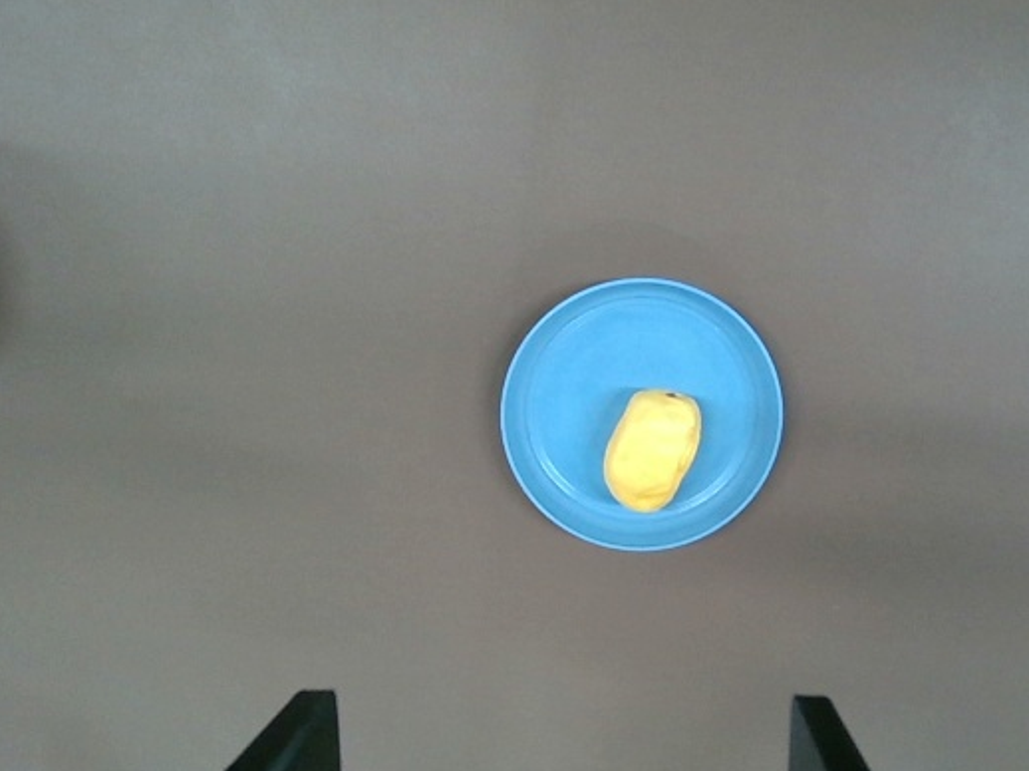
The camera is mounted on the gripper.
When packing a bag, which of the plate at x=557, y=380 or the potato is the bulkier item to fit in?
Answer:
the plate
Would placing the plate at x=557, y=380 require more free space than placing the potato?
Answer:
yes
